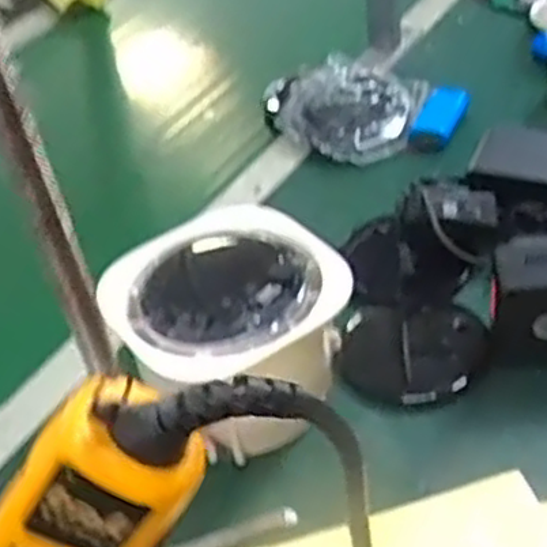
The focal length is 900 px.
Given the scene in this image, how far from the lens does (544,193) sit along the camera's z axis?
0.66 m

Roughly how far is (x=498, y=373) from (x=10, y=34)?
0.81 metres

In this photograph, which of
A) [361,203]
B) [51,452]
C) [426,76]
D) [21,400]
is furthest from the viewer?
[426,76]

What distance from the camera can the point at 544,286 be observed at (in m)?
0.56

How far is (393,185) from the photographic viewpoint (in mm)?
776

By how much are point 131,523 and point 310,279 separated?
1.103ft

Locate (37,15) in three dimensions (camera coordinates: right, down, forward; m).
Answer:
(-0.296, -0.322, 1.153)

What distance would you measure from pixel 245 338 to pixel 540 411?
205 mm

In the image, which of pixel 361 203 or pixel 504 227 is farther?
pixel 361 203

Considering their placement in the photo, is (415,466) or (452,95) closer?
(415,466)

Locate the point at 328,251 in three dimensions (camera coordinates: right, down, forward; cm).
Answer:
(3.5, -1.4, 56.3)

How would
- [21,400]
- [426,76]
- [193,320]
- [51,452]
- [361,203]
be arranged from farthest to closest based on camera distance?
[426,76] > [361,203] > [21,400] > [193,320] > [51,452]

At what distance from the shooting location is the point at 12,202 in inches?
41.00

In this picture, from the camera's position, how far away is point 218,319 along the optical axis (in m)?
0.53

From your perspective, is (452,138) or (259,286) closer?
(259,286)

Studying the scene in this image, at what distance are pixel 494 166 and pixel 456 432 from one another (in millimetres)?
217

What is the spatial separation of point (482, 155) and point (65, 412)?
1.697 ft

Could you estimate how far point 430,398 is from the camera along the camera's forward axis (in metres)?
0.60

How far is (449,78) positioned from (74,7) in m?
0.52

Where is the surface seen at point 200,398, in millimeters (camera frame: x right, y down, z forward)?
(-17, 30, 215)

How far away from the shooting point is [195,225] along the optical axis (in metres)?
0.60

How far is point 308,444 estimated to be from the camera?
57.2 centimetres

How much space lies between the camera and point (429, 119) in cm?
82.3
